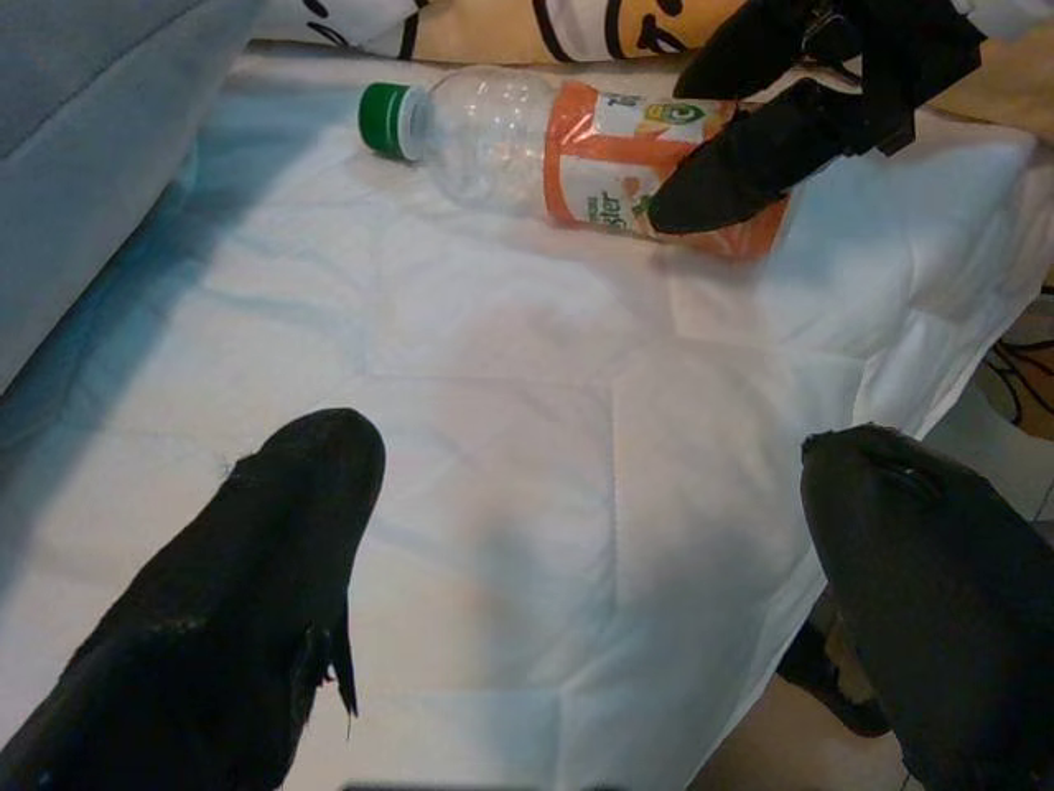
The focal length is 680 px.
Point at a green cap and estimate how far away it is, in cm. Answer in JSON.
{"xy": [389, 107], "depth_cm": 27.8}
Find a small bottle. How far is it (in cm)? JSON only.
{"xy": [572, 155], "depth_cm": 25.7}
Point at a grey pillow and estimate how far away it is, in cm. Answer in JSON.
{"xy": [111, 81], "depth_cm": 20.9}
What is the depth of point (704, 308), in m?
0.271
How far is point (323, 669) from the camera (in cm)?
7.9
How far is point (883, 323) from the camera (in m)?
0.284
